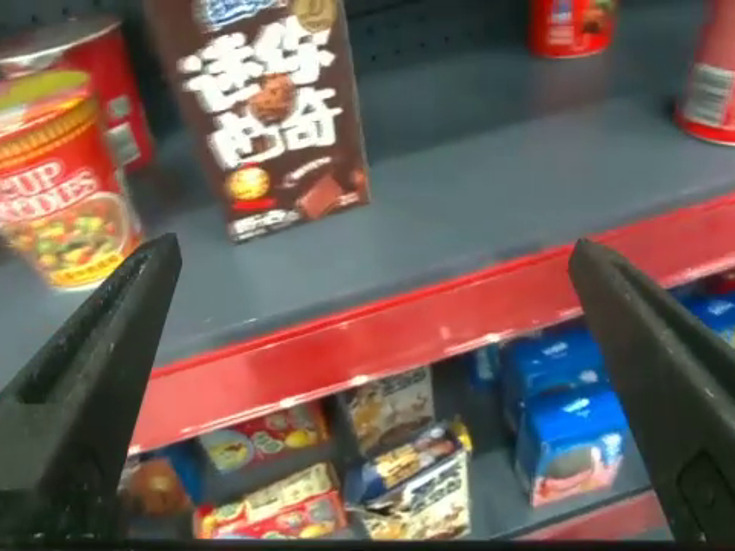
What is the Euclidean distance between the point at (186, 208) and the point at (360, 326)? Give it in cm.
About 16.7 cm.
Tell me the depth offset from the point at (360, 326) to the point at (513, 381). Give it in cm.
About 30.6 cm.
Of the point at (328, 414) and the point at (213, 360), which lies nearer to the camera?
The point at (213, 360).
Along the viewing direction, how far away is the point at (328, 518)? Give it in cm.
About 55.0 cm.
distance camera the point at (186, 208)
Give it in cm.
About 34.6 cm.
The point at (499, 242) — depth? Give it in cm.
About 28.2 cm.
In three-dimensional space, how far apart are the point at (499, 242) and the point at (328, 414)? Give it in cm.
About 44.0 cm.
